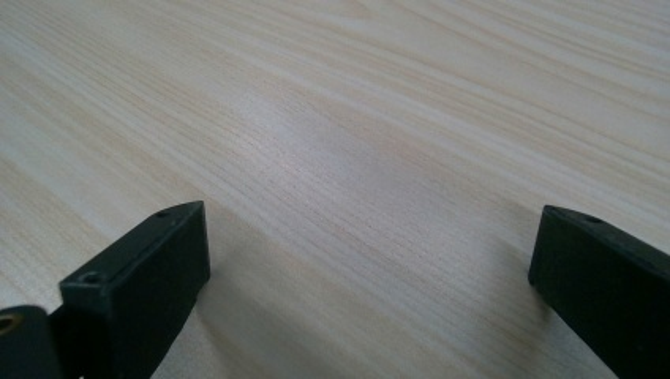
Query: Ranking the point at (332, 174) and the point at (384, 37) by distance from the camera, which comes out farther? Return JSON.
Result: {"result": "point at (384, 37)"}
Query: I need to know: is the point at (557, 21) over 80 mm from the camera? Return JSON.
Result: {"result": true}
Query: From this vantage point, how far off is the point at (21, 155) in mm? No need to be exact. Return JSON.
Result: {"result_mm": 118}
